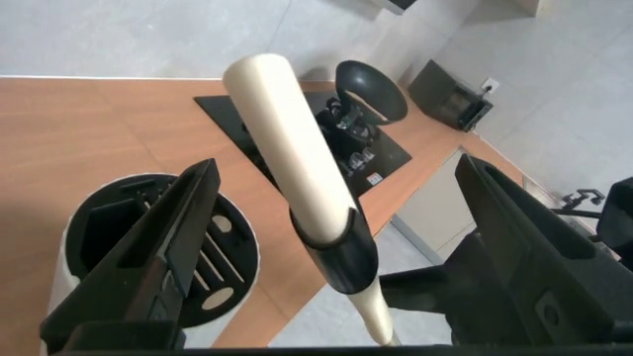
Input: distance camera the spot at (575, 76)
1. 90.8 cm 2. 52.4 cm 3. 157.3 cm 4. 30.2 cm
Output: 3
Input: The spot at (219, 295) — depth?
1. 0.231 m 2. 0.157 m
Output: 1
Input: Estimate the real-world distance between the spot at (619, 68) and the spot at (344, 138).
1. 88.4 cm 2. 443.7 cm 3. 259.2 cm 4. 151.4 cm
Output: 4
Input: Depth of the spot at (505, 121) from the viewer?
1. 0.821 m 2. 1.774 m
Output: 2
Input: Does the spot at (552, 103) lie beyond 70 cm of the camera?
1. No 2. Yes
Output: 2
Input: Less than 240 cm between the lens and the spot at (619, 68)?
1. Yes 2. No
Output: 1
